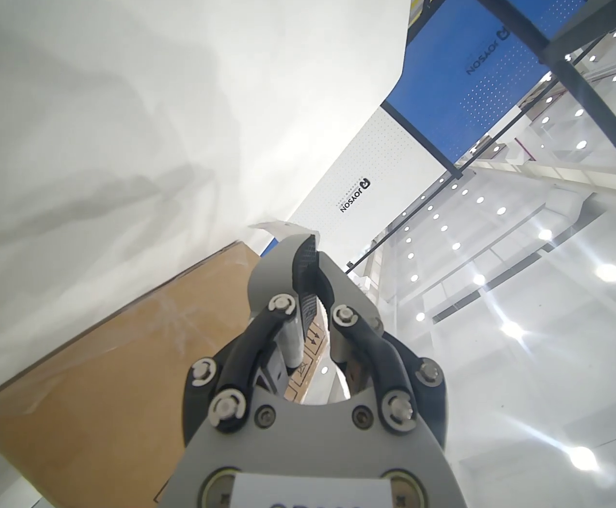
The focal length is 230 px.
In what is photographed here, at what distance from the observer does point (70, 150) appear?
0.069m

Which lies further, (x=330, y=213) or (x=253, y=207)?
(x=330, y=213)

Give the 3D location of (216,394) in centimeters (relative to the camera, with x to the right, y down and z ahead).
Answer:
(-2.7, 4.2, 6.8)

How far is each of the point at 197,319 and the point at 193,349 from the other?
0.025 m

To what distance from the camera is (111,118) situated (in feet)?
0.238

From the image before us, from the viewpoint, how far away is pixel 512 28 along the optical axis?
0.899 feet

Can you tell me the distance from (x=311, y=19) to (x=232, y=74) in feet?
0.165

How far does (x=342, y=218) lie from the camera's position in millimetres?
2412

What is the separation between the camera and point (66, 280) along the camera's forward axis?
106 millimetres

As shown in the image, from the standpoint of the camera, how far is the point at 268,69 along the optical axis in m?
0.112

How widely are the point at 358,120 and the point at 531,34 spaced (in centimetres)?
27.2

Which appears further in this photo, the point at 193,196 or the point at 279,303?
the point at 193,196

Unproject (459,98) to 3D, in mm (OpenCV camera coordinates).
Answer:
(1192, -1237, 1718)

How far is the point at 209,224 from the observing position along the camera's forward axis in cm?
18.8

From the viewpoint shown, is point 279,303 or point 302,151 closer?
point 279,303

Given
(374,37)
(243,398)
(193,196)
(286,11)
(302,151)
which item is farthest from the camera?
(302,151)

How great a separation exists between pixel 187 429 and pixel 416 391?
0.069 m

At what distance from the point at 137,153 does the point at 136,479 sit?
0.557 feet

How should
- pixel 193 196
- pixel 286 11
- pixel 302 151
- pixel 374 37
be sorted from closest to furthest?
pixel 286 11 < pixel 193 196 < pixel 374 37 < pixel 302 151

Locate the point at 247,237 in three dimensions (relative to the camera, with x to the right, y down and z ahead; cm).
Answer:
(-7.9, -2.2, 30.8)

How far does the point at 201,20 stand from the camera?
0.071m

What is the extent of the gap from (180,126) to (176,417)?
0.564 feet

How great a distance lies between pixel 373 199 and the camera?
87.97 inches
